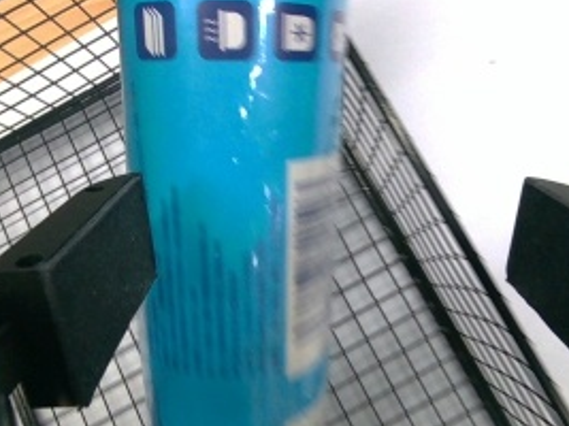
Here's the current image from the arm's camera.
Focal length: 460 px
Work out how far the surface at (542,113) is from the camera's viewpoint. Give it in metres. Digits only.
0.228

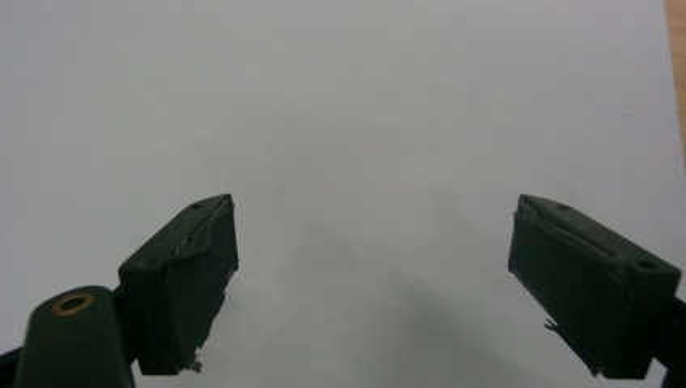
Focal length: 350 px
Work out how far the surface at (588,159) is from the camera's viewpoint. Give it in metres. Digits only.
0.171

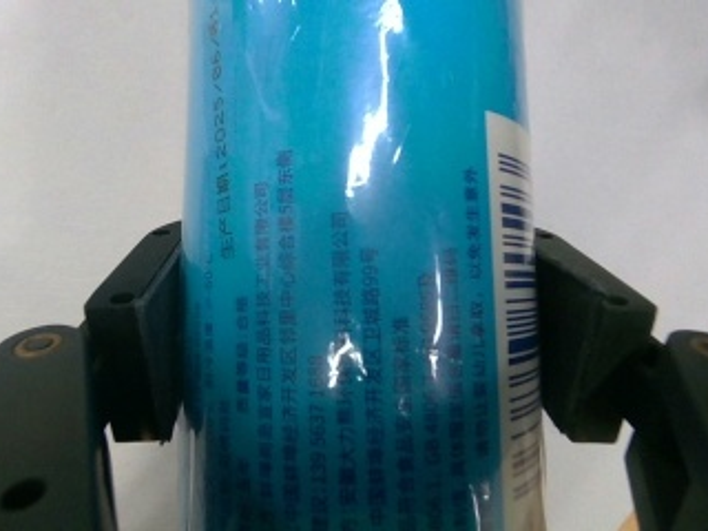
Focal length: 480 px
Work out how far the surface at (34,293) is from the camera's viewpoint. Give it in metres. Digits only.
0.144

